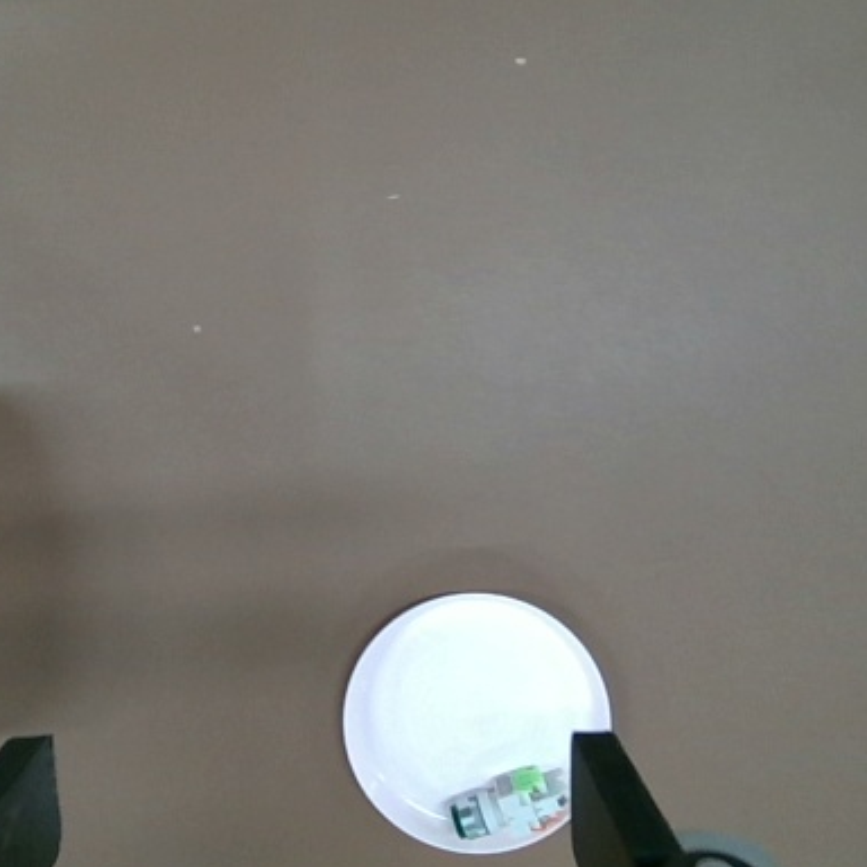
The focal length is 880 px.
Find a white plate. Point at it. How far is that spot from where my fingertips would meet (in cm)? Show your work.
Where the fingertips would meet: pixel (313, 750), depth ≈ 16.4 cm
White plate: pixel (441, 705), depth ≈ 61.6 cm
Ahead = object depth - fingertip depth = 61.6 - 16.4 = 45.2 cm
Right of the fingertips ≈ 6.0 cm
Down from the fingertips ≈ 13.3 cm
Distance = sqrt(ahead^2 + right^2 + down^2) = sqrt(45.2^2 + 6.0^2 + 13.3^2) = 47.5 cm
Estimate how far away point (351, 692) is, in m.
0.61
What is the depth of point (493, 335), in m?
0.61
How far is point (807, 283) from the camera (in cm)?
59.8
